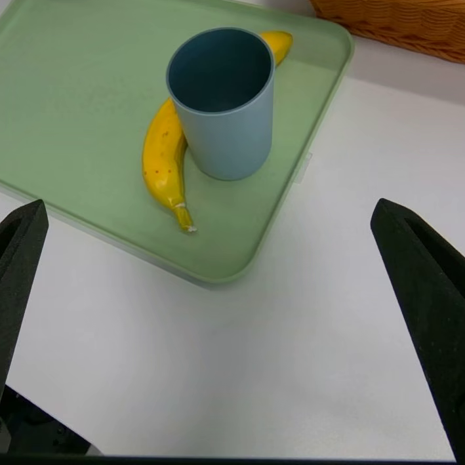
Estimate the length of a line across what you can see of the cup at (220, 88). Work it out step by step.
Physical span: about 11.4 cm
Opposite edges: (220, 28), (220, 179)
Span in the image = 179 - 28 = 151 px
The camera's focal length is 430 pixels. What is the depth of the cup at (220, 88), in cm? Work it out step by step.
Distance = focal length * physical span / span in the image = 430 * 11.4 / 151 = 32.5 cm
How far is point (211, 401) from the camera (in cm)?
30.6
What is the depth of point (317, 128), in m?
0.360
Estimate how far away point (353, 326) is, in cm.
30.3
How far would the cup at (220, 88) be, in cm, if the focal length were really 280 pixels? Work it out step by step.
Distance = focal length * physical span / span in the image = 280 * 11.4 / 151 = 21.1 cm
